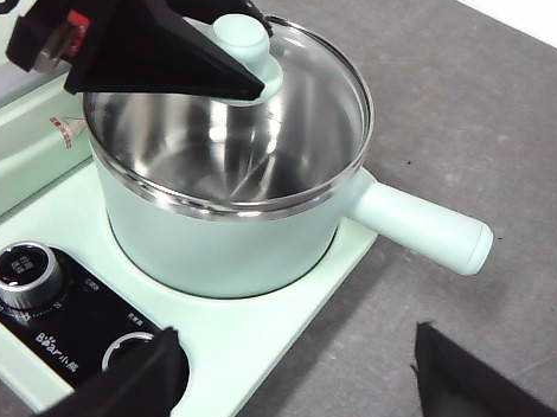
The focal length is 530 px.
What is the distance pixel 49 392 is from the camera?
27.6cm

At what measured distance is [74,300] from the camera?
307 millimetres

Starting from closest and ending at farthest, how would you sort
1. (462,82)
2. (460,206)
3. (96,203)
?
1. (96,203)
2. (460,206)
3. (462,82)

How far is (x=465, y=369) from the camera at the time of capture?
0.314 ft

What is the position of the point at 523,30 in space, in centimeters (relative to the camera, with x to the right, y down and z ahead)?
(29.6, -21.6, 64.2)

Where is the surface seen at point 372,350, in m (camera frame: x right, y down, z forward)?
(0.066, 0.099, 0.370)

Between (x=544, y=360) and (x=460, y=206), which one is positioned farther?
(x=460, y=206)

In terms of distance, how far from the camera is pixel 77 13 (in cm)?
21.9

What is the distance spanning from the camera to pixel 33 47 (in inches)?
8.80

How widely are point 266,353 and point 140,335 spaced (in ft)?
0.231

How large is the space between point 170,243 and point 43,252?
75mm

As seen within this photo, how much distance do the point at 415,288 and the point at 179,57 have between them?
0.843 feet

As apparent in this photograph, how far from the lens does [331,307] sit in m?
0.387

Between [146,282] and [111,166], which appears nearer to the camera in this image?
[111,166]

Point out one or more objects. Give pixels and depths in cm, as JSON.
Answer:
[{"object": "lid", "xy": [299, 88], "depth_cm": 32.3}]

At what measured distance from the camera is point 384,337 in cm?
37.7

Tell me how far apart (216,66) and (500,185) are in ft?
1.092

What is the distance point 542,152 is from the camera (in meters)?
0.515
